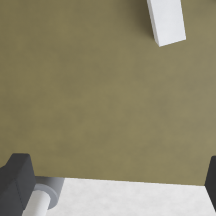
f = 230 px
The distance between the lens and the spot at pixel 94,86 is 45.0 centimeters.
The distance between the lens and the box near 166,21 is 34.4 centimeters.
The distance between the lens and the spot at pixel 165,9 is 33.7 centimeters.
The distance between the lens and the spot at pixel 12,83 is 45.5 centimeters.
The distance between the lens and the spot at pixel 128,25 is 39.7 centimeters.
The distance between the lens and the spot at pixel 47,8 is 39.2 centimeters.
